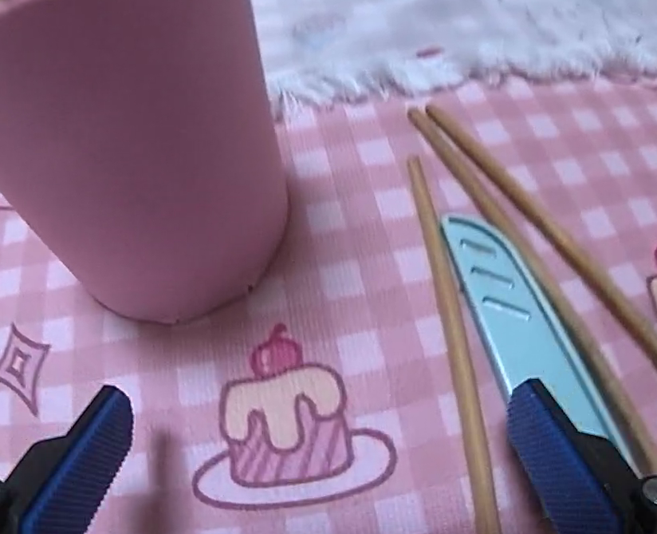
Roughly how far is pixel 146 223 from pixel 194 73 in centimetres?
3.8

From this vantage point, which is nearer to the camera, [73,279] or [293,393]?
[293,393]

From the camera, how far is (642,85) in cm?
19.9

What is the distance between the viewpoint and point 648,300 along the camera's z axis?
0.14 meters

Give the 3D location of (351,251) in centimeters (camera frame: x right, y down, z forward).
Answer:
(0.7, -0.5, 15.8)

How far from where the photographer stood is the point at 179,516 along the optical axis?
0.389 ft

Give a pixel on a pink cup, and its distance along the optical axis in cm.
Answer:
(107, 118), 8.1 cm

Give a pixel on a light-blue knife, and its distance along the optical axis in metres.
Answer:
(521, 310), 0.142 metres

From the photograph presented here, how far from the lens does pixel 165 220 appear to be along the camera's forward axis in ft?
0.36

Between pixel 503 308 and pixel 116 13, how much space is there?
0.421ft

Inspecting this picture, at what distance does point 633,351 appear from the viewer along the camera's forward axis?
0.14 metres

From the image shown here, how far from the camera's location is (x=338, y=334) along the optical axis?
14.5 cm

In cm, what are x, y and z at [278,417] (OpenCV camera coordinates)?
(-1.4, 4.2, 13.3)

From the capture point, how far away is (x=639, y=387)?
0.13 meters

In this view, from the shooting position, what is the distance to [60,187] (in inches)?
3.57

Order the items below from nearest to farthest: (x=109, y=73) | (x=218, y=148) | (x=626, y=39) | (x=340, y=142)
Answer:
1. (x=109, y=73)
2. (x=218, y=148)
3. (x=340, y=142)
4. (x=626, y=39)

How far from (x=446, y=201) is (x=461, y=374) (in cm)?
6.3

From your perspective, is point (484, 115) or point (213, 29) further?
point (484, 115)

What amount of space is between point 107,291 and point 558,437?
0.12 meters
